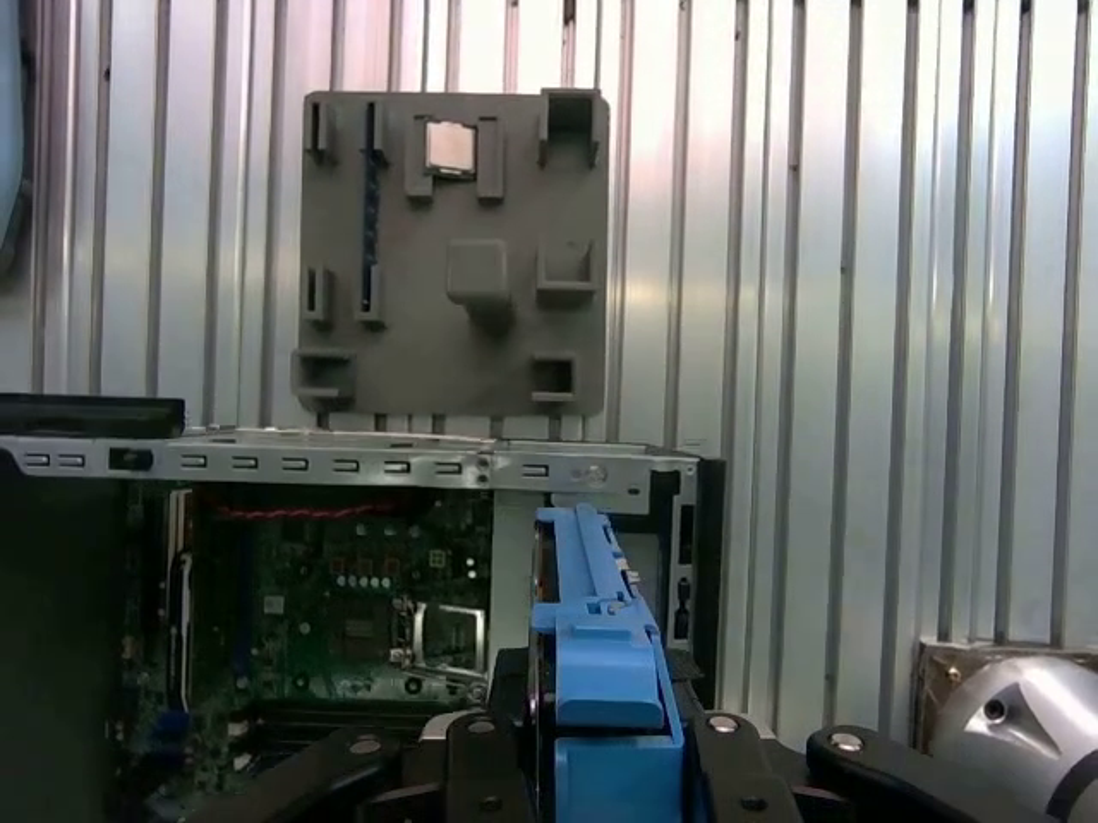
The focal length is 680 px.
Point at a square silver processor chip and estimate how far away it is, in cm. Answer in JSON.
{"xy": [452, 141], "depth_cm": 45.0}
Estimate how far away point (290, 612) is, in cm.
44.9
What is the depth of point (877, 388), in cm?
47.1
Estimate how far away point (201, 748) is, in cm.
44.7
